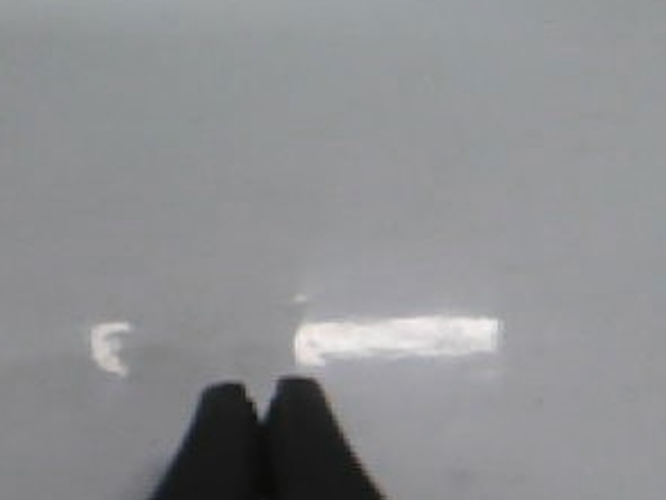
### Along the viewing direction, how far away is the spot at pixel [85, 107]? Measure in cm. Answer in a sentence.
The spot at pixel [85, 107] appears at a camera distance of 15.1 centimetres.

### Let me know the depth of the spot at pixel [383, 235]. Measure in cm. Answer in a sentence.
From the viewpoint of this photo, the spot at pixel [383, 235] is 15.5 centimetres away.

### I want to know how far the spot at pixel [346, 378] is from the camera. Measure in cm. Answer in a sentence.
Along the camera's viewing axis, the spot at pixel [346, 378] is 15.4 centimetres out.

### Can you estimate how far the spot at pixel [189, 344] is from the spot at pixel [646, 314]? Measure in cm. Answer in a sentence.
The real-world distance between the spot at pixel [646, 314] and the spot at pixel [189, 344] is approximately 6.3 centimetres.

